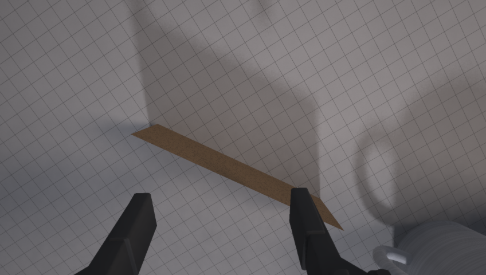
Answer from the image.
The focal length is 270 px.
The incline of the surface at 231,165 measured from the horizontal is 90°.
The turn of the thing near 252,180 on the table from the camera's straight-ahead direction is 62°.
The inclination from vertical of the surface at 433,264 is 5°.
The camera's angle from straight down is 10°.
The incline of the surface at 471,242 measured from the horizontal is 85°.
